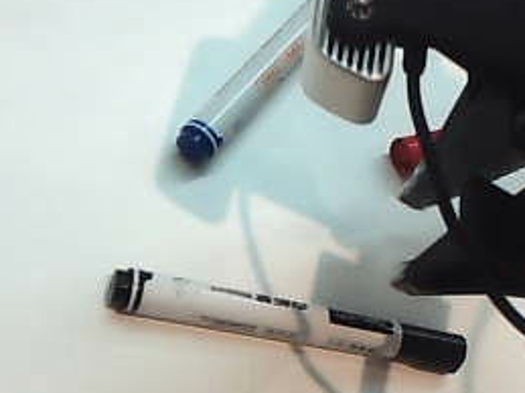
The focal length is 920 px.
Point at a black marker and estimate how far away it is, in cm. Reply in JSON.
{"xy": [138, 294], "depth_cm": 32.4}
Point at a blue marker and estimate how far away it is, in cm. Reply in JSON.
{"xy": [242, 94], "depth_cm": 37.4}
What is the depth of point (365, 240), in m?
0.391
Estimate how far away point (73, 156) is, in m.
0.339
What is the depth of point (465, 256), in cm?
32.1
